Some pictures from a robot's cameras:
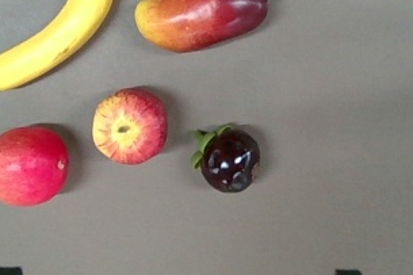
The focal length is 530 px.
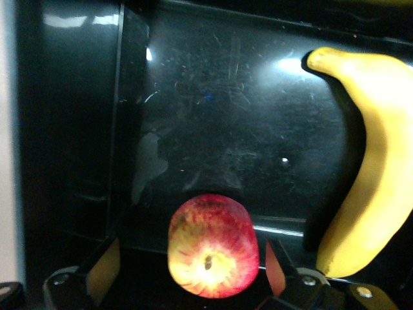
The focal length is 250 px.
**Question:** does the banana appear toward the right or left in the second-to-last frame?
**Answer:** Left.

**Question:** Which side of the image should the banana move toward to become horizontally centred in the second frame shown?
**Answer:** Left.

